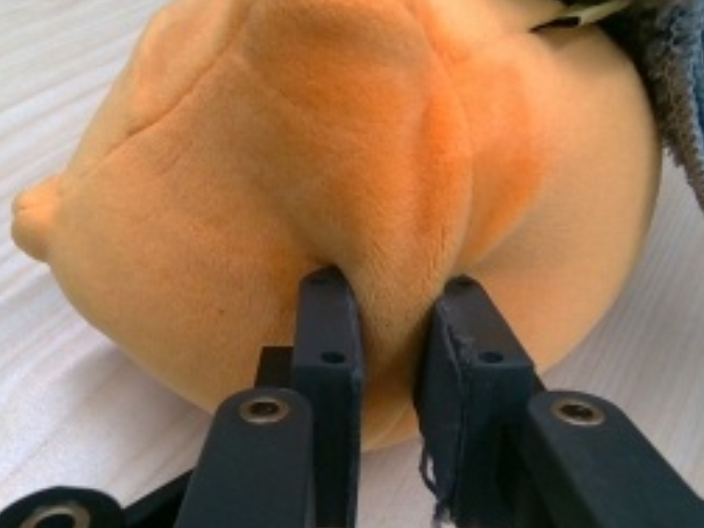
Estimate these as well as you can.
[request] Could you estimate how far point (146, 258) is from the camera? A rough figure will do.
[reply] 0.11 meters
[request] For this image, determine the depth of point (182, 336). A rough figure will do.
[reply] 0.11 meters
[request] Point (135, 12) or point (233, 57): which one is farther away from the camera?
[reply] point (135, 12)
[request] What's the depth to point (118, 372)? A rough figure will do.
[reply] 0.17 meters
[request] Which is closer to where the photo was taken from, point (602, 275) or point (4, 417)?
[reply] point (602, 275)
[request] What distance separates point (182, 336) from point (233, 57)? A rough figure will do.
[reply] 0.05 meters
